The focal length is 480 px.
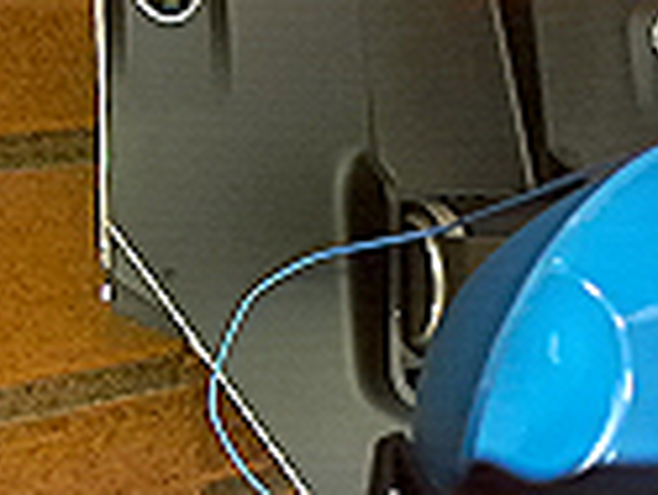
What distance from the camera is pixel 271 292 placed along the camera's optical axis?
38.7 cm

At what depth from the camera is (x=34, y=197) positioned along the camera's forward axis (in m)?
0.642

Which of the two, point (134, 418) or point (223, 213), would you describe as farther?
point (134, 418)

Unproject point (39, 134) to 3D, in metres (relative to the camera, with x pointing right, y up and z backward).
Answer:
(-0.392, 0.154, -0.645)

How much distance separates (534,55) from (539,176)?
0.418 feet

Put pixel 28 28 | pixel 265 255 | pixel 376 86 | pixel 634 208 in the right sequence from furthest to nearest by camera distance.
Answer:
pixel 28 28 > pixel 376 86 > pixel 265 255 > pixel 634 208

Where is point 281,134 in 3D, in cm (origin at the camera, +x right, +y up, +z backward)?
(-4.1, 9.8, -41.2)

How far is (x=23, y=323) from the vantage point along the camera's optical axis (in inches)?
25.24

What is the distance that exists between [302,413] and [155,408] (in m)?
0.390

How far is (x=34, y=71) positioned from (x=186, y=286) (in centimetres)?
47.8

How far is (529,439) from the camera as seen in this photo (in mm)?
172

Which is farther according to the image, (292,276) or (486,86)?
(486,86)

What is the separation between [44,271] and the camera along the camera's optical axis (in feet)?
2.122

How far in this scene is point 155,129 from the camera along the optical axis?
15.38 inches

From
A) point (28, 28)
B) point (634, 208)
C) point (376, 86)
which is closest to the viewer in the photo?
point (634, 208)

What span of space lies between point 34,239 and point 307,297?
46.0 cm

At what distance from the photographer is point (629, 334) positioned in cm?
18.1

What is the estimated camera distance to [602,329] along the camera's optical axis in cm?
17.9

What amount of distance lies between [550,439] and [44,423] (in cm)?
68.9

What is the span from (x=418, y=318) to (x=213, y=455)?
1.614 feet

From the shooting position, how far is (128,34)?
0.393 metres

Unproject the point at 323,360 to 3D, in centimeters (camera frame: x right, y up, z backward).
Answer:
(-0.4, -9.3, -39.0)

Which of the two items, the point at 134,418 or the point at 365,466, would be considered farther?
the point at 134,418
